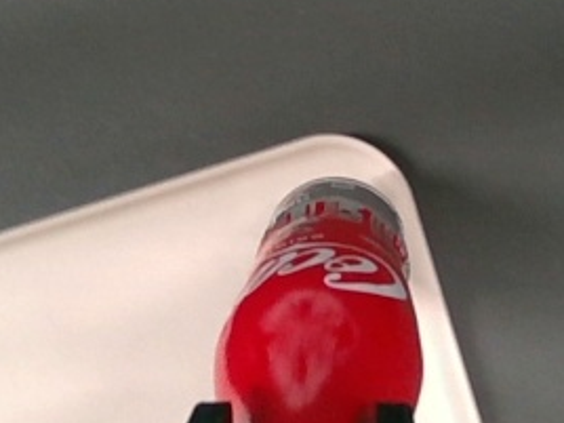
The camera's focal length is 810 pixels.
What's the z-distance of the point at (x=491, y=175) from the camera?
Roughly 33.3 cm.

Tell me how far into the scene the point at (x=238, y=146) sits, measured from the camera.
Roughly 34.7 cm.

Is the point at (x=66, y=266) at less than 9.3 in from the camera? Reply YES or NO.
NO.

